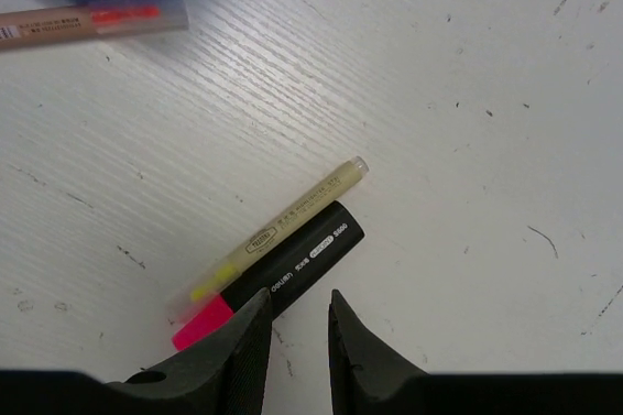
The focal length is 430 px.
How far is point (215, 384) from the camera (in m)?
0.07
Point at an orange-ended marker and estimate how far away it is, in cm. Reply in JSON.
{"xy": [144, 13], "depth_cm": 18.2}
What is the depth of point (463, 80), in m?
0.22
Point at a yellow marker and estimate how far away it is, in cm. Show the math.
Location: (188, 302)
Edges: (169, 317), (362, 160)
Size in the image = sqrt((362 - 169)^2 + (317 - 160)^2) = 249 px
Actual size ≈ 12.2 cm
Depth = focal length * actual size / size in the image = 430 * 12.2 / 249 = 21.1 cm
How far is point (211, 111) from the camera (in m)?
0.20
